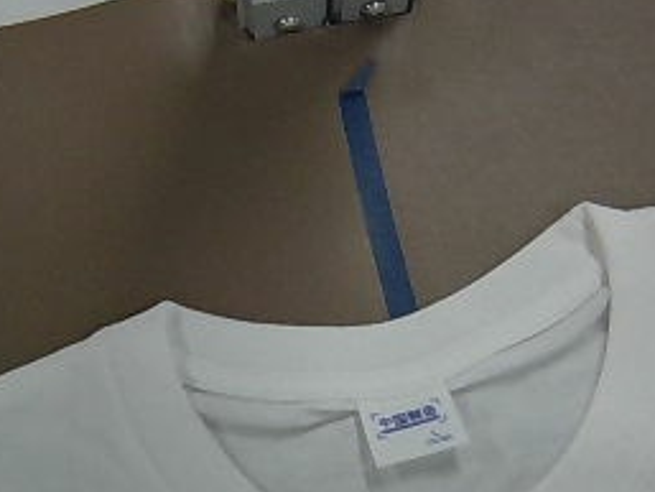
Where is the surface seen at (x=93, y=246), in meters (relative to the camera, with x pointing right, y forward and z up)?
(-0.083, 0.413, 0.000)

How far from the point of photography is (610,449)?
0.38 m

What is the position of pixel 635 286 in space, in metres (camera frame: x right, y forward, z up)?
(0.104, 0.410, -0.014)

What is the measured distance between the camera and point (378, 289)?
0.41 metres

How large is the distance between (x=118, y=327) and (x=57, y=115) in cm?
9.2

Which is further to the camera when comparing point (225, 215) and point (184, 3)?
point (184, 3)

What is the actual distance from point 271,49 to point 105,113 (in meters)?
0.07

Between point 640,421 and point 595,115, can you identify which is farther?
point 595,115

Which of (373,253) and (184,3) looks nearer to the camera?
(373,253)

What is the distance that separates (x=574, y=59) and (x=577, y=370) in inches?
4.93

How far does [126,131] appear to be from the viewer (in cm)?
43.6

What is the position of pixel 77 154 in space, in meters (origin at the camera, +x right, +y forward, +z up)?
(-0.092, 0.431, 0.034)

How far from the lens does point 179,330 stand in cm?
39.9

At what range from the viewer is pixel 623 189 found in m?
0.43

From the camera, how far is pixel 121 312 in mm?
402

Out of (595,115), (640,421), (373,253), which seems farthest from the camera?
(595,115)

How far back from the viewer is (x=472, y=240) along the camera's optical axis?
41.8 cm

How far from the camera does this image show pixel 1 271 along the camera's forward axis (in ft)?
1.34

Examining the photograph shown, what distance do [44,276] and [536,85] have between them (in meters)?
0.19

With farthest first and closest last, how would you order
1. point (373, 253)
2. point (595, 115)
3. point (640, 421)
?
1. point (595, 115)
2. point (373, 253)
3. point (640, 421)

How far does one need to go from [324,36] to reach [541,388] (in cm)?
15.8

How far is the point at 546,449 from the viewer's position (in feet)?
1.26

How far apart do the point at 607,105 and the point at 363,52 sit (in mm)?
92
